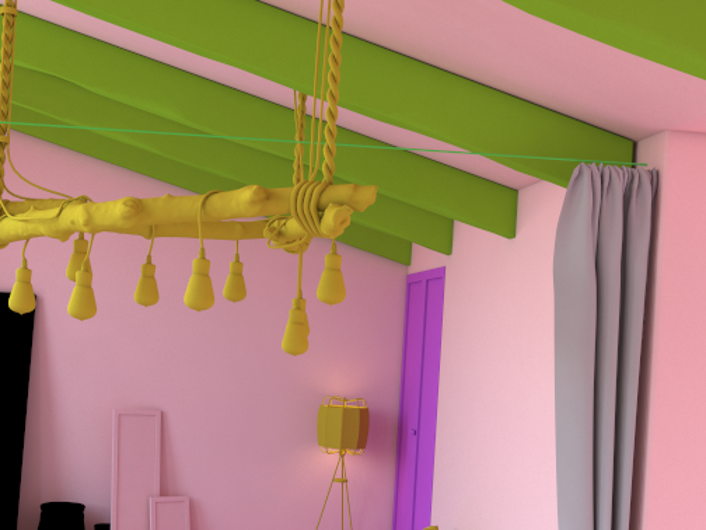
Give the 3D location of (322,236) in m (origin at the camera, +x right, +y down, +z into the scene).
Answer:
(-0.10, -0.09, 4.14)

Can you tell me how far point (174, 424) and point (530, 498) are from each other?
15.6ft

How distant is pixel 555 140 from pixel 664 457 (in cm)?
141

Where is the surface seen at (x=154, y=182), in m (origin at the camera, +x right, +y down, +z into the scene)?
(-1.69, -0.70, 10.75)

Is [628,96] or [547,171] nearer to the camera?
[628,96]

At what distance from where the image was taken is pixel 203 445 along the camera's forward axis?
35.1 feet

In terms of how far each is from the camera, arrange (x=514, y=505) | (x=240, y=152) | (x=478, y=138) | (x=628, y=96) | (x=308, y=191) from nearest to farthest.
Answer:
1. (x=308, y=191)
2. (x=628, y=96)
3. (x=478, y=138)
4. (x=514, y=505)
5. (x=240, y=152)

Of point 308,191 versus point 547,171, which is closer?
point 308,191

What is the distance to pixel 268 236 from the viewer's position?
4605 millimetres

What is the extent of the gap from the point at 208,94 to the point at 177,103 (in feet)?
0.59

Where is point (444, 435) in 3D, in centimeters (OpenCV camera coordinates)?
(67, 124, 895)

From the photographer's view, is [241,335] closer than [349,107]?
No

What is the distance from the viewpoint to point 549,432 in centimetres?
635

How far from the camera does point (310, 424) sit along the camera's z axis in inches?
426

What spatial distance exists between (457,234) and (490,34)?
446cm

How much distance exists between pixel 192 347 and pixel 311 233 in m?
6.73

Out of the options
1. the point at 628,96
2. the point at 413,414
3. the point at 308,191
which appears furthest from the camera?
the point at 413,414

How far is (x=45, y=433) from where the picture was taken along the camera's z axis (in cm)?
1054

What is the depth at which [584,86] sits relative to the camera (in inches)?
190

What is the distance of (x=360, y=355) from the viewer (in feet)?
35.8

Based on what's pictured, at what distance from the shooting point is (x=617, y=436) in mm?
5063

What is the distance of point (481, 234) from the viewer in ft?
27.0

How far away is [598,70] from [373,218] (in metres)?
4.58
